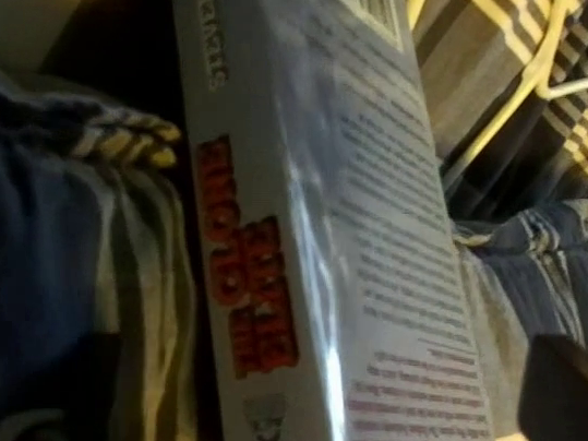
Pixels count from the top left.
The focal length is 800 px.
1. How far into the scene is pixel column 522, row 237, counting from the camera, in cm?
approx. 41.2 centimetres
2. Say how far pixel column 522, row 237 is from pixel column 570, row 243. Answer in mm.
approx. 63 millimetres
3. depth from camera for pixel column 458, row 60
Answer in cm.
approx. 38.9 centimetres
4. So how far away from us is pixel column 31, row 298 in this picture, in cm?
approx. 13.5 centimetres
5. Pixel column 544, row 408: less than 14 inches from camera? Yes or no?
yes
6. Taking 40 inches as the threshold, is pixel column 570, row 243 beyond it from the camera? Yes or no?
no
